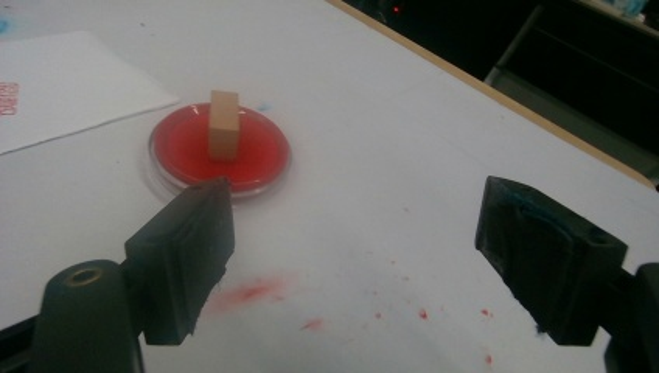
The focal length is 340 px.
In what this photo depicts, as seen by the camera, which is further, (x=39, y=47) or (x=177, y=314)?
(x=39, y=47)

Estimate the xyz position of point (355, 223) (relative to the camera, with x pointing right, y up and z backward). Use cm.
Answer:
(1.6, -2.2, -20.4)

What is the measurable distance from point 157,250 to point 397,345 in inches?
5.15

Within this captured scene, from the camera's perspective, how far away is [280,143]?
21.1cm

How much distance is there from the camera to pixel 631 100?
1278 mm

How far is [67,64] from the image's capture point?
229 millimetres

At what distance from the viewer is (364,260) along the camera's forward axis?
7.35 inches

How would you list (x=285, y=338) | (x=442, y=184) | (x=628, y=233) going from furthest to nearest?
(x=628, y=233), (x=442, y=184), (x=285, y=338)

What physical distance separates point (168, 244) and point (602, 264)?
83 millimetres

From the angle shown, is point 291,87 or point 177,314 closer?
point 177,314

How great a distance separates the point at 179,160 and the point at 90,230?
52 mm

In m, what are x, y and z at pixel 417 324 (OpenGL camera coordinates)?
(0.044, -0.069, -0.168)

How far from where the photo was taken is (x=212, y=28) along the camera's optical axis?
325 millimetres

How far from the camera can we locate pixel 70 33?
255 mm

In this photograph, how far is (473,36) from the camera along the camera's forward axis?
60.61 inches

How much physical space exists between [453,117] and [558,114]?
4.654 feet

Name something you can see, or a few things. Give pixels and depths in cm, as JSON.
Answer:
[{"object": "stamp", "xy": [224, 123], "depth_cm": 17.4}]

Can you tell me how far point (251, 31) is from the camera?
34.6 cm
